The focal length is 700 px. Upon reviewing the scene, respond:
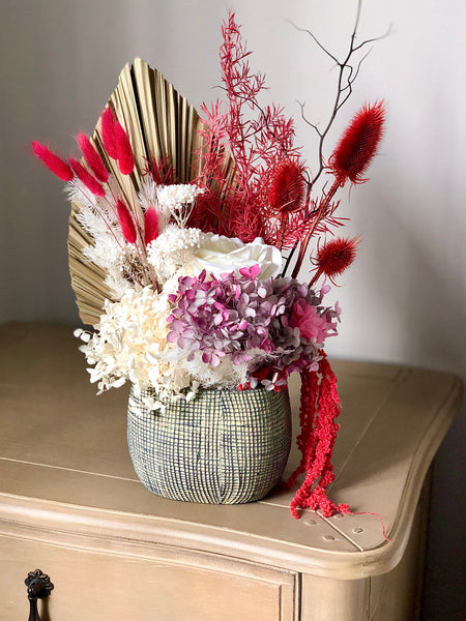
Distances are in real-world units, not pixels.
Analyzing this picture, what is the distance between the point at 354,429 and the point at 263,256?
0.41 metres

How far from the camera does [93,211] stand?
873 mm

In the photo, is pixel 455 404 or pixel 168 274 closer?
pixel 168 274

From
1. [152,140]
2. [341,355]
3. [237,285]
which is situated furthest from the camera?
[341,355]

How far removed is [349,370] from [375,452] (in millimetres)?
361

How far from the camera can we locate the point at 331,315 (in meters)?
0.79

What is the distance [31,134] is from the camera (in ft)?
4.95

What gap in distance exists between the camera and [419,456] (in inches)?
38.1

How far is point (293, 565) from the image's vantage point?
741mm

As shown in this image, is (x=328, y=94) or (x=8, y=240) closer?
(x=328, y=94)

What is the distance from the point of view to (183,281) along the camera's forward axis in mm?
729

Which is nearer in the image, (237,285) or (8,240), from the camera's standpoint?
(237,285)

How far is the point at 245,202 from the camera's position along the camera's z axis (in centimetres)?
81

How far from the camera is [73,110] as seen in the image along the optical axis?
57.7 inches

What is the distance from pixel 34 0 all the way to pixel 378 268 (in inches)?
34.7

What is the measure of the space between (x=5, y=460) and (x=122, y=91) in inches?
19.9

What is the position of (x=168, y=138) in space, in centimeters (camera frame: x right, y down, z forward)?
(-8, -21, 86)

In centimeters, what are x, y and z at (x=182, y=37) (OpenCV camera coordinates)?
(-10, -53, 136)

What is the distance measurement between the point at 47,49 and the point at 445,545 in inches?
50.8

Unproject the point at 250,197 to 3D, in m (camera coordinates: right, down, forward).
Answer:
(0.02, -0.13, 0.81)

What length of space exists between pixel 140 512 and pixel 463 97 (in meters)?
0.89

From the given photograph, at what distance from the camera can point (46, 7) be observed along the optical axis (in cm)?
143

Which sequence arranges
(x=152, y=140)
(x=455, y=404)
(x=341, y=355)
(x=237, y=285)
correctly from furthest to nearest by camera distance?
1. (x=341, y=355)
2. (x=455, y=404)
3. (x=152, y=140)
4. (x=237, y=285)
